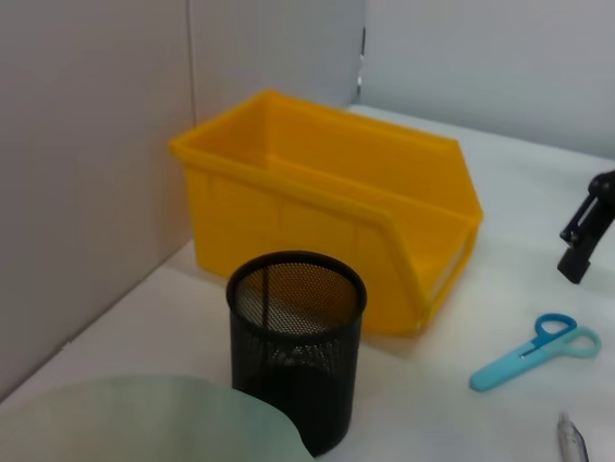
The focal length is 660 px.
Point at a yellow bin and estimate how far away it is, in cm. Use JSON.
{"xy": [327, 218], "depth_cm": 47.0}
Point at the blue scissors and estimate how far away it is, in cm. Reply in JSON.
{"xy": [534, 352], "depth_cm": 50.7}
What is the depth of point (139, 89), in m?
0.483
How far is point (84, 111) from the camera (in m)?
0.438
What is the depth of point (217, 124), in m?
0.534
